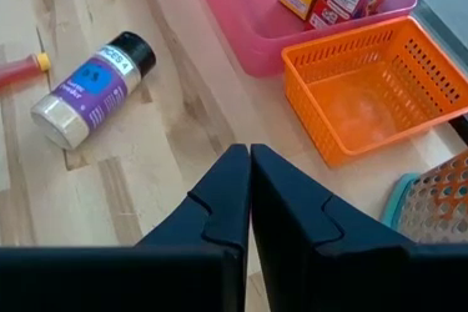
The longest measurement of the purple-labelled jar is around 12 cm.
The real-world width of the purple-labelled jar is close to 5 cm.
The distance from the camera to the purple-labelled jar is 32 cm.
